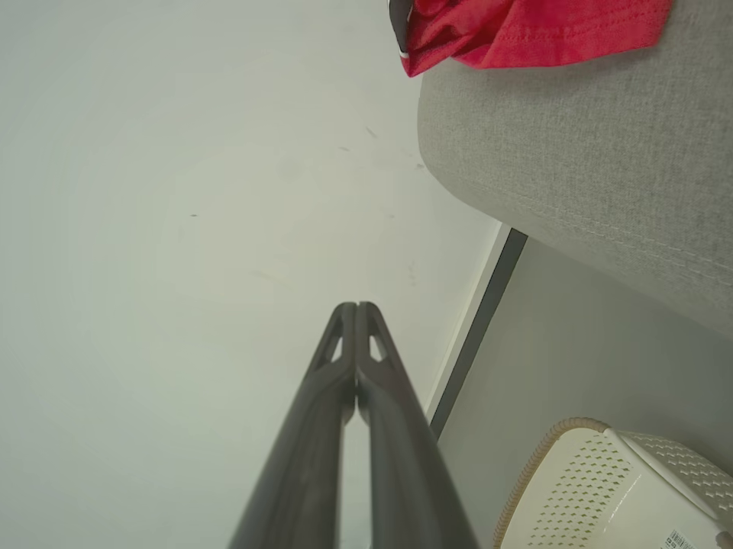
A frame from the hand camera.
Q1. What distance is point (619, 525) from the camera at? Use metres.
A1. 0.451 metres.

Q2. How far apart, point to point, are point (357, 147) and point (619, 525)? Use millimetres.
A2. 626 millimetres.

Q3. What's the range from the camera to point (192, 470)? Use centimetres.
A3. 75.6 centimetres.

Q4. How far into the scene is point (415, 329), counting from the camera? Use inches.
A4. 29.8 inches.

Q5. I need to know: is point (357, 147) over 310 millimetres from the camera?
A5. Yes.

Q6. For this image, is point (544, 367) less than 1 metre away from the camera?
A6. Yes.

